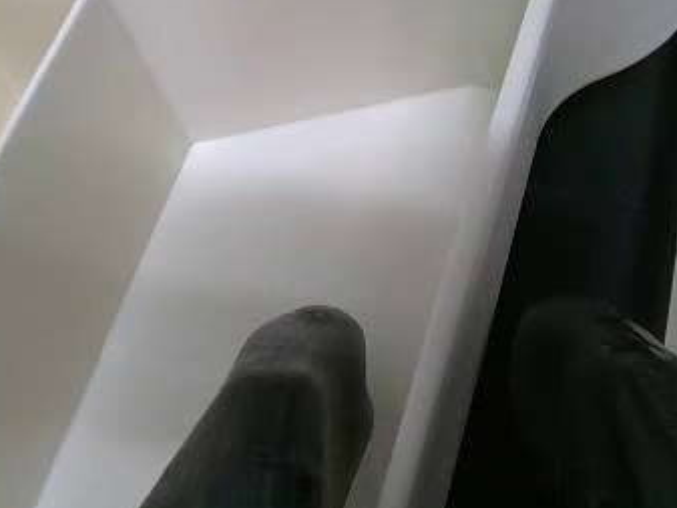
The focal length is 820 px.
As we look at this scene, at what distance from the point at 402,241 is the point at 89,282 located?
0.165 feet

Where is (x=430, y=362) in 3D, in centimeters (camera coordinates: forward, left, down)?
(8.2, -0.9, 1.1)

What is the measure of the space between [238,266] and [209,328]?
0.01m

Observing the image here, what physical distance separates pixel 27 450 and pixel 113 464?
0.01 m

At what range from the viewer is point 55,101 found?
120mm

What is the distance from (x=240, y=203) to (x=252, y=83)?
0.82 inches

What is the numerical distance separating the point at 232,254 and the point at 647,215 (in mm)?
67

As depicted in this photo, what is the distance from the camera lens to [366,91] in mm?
146

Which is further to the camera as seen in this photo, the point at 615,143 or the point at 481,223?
the point at 615,143

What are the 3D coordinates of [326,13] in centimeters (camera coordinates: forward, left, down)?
(13.0, 0.2, -3.7)

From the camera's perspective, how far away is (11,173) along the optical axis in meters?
0.11

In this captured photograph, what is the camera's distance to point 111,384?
5.22 inches

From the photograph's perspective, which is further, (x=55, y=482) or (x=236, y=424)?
(x=55, y=482)

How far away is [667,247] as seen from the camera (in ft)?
0.41

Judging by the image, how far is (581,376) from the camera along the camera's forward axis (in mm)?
76

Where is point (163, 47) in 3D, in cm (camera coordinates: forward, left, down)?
(13.5, 2.8, -3.3)

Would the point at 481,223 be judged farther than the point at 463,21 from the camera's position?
No

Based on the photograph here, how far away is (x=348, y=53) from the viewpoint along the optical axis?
13.8 centimetres

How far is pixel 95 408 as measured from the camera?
131 mm

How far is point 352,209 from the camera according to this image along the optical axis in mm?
140

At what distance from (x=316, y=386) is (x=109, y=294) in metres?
0.07
